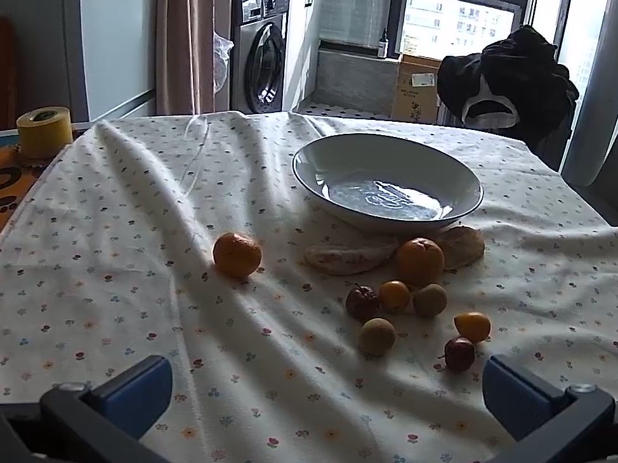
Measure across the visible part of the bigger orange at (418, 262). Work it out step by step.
Physical size ≈ 4.4 cm
Edges: (396, 271), (443, 253)
Size in the image = √((443 − 396)² + (271 − 253)²) = 50 px
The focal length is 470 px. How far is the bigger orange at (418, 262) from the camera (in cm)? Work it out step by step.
Depth = focal length × physical size / size in the image = 470 × 4.4 / 50 = 41.4 cm
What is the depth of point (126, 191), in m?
0.489
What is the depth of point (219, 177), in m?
0.532
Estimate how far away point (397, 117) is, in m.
2.691
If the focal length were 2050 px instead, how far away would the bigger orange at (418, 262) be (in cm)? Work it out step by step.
Depth = focal length × physical size / size in the image = 2050 × 4.4 / 50 = 180.4 cm
